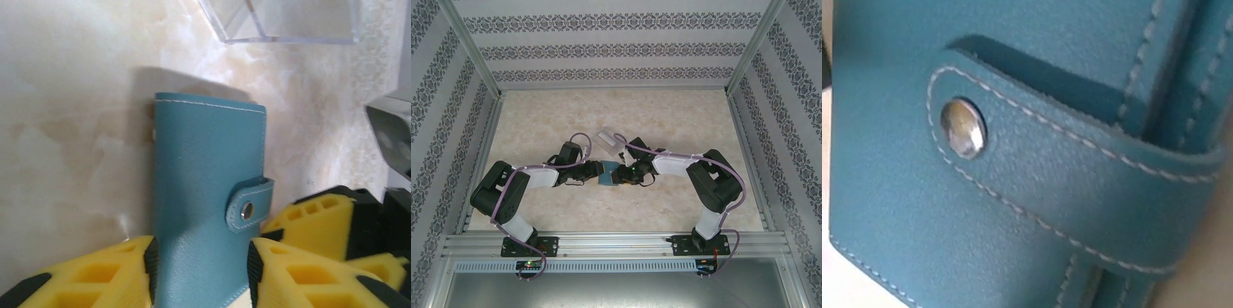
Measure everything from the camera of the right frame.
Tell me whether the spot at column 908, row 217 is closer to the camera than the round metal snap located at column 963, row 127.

No

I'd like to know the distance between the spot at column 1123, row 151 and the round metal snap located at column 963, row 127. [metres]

My estimate is 0.03 m.

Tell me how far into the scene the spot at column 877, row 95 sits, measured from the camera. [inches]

Close to 4 in.

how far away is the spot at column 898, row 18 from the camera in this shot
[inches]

Roughly 4 in.

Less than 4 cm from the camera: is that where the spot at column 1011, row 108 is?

No

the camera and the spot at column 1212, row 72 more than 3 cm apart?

Yes

